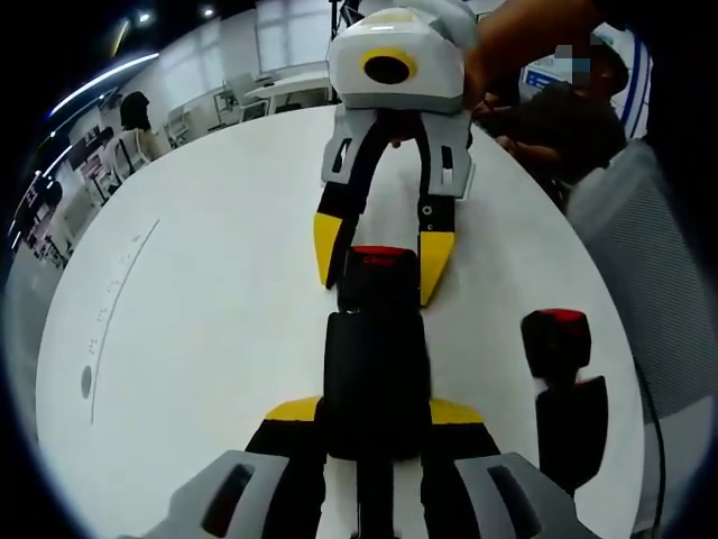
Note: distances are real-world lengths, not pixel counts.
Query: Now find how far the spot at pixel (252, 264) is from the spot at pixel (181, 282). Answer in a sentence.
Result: A straight line from the spot at pixel (181, 282) to the spot at pixel (252, 264) would be 3 inches long.
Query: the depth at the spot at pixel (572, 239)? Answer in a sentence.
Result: The depth of the spot at pixel (572, 239) is 8 inches.
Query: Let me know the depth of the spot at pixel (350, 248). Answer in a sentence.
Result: Looking through the camera, the spot at pixel (350, 248) is about 6 inches away.
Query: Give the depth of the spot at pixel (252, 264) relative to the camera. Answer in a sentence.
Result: Along the camera's viewing axis, the spot at pixel (252, 264) is 7 inches out.
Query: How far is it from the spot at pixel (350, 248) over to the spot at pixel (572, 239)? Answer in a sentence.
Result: The Euclidean distance from the spot at pixel (350, 248) to the spot at pixel (572, 239) measures 10 inches.
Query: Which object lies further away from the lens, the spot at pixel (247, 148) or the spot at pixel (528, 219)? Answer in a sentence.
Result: Between the spot at pixel (247, 148) and the spot at pixel (528, 219), the one lying at greater depth is the spot at pixel (247, 148).
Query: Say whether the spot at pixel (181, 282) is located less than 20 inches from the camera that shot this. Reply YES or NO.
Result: YES
